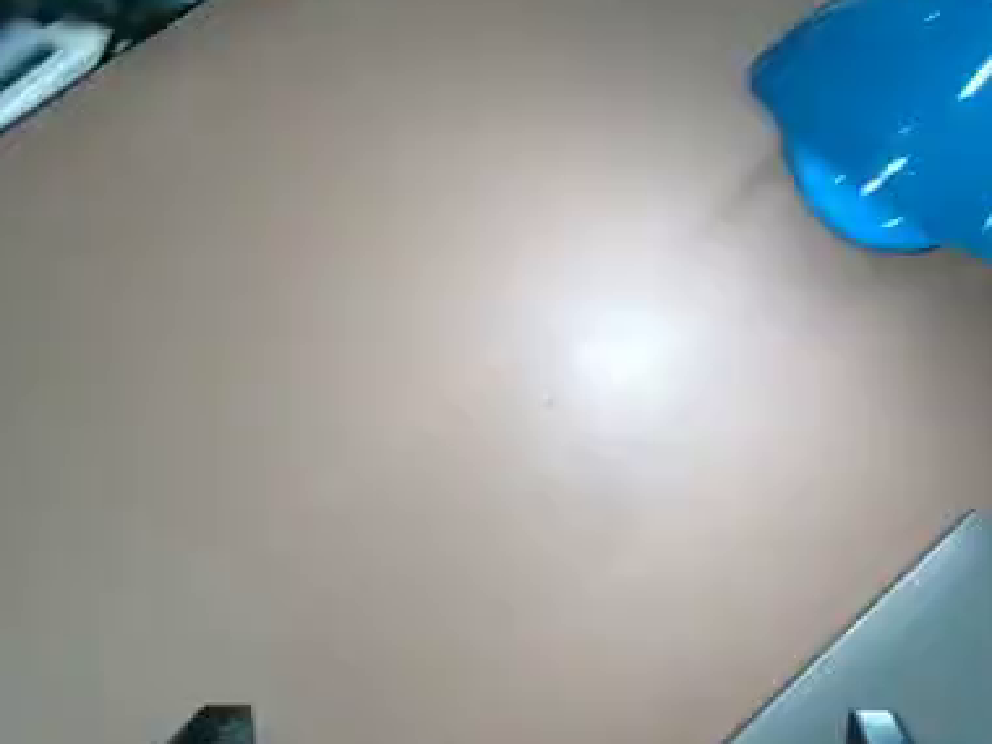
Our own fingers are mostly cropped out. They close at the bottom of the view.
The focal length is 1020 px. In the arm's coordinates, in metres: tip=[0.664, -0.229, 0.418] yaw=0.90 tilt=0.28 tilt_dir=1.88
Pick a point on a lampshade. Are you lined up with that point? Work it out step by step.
Lampshade: pixel (922, 97)
Going straight down, the gripper lands at: (488, 568)
Gap right in the picture ~ 0.106 m
Gap up in the picture ~ 0.144 m
Picture right, in the arm's axes = (cos(yaw), sin(yaw)) = (cos(0.90), sin(0.90)) = (0.622, 0.783)
Picture up, in the arm's axes = (-sin(yaw), cos(yaw)) = (-0.783, 0.622)
Move = gap right * picture right + gap up * picture up = 0.106 * (0.622, 0.783) + 0.144 * (-0.783, 0.622) = (-0.047, 0.173) m
Goal = tip + move = (0.664, -0.229) + (-0.047, 0.173) = (0.617, -0.056) m
Distance to move = sqrt((-0.047)**2 + 0.173**2) = 0.179 m
Lined up (within 0.02 m)? 0.179 >= 0.02, so no
